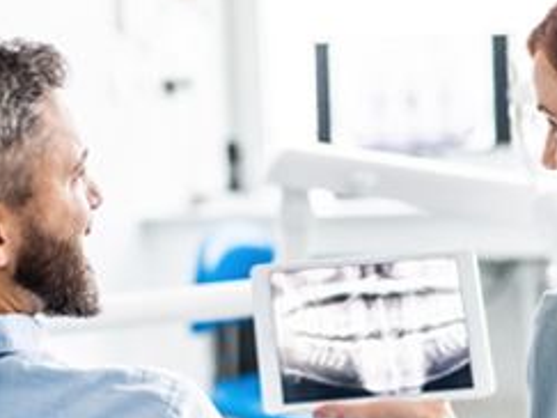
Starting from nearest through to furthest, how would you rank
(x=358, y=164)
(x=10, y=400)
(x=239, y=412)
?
(x=10, y=400) → (x=358, y=164) → (x=239, y=412)

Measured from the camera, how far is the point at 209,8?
4021 millimetres

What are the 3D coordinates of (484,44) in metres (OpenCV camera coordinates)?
(0.57, -0.45, 3.94)

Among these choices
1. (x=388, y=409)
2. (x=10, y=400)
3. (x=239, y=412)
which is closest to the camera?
(x=10, y=400)

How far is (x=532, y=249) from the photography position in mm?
3454

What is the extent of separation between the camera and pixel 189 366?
12.4 ft

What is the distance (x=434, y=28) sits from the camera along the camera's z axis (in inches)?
157

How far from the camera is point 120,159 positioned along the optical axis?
11.3 feet

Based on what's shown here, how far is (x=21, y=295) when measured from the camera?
4.22 ft

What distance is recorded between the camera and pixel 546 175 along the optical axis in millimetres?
1862

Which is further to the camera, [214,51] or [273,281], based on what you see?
[214,51]

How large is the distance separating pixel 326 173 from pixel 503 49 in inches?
86.7

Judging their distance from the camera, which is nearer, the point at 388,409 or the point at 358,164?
the point at 388,409

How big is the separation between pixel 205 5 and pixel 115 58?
64cm

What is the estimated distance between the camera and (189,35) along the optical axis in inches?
152

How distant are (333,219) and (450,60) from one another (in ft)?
2.30

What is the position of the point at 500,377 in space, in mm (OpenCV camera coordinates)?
(581, 440, 3746)

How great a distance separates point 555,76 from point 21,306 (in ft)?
1.72

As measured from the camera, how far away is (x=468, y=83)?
3.97m

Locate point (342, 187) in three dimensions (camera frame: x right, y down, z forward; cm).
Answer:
(8, -3, 184)

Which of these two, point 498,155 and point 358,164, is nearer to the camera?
point 358,164

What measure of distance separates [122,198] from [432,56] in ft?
3.36

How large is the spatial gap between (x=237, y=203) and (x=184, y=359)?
44 cm
